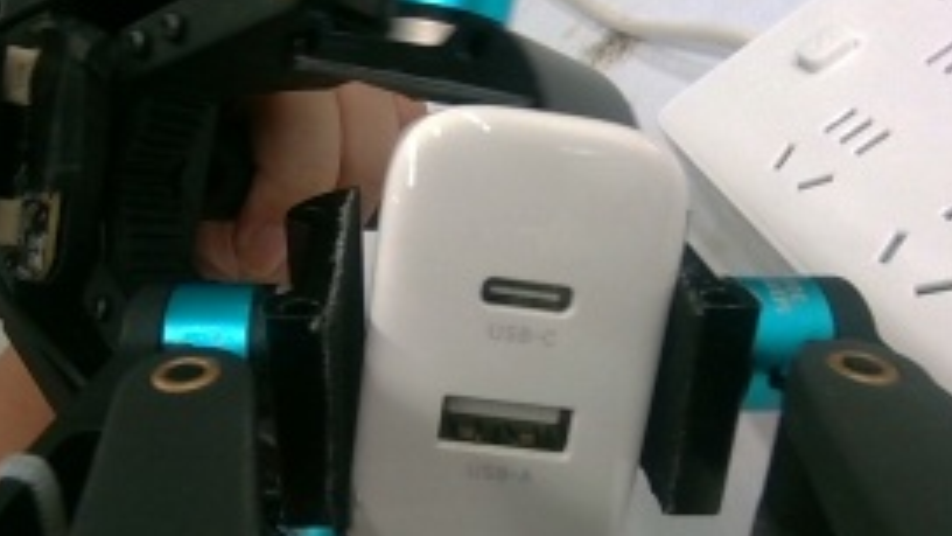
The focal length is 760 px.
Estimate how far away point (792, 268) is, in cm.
16.2
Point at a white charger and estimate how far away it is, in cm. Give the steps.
Position in the image: (526, 352)
Endpoints: (369, 335), (653, 375)
Span in pixels = √((653 - 369)² + (375 - 335)²) = 287 px
Actual span ≈ 3.3 cm
Depth = focal length × actual span / span in pixels = 760 × 3.3 / 287 = 8.7 cm
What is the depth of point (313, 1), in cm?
10.6
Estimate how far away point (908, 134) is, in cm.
16.2
